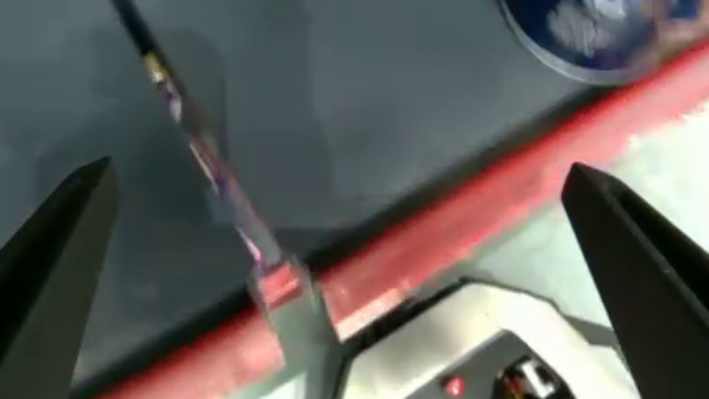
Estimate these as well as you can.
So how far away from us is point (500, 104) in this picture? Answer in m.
0.193 m
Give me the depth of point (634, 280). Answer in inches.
4.1 in
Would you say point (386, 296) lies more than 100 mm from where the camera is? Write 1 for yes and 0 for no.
1
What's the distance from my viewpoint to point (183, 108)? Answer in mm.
174 mm
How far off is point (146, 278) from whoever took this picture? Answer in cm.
16.2 cm
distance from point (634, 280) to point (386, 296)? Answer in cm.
10.9 cm
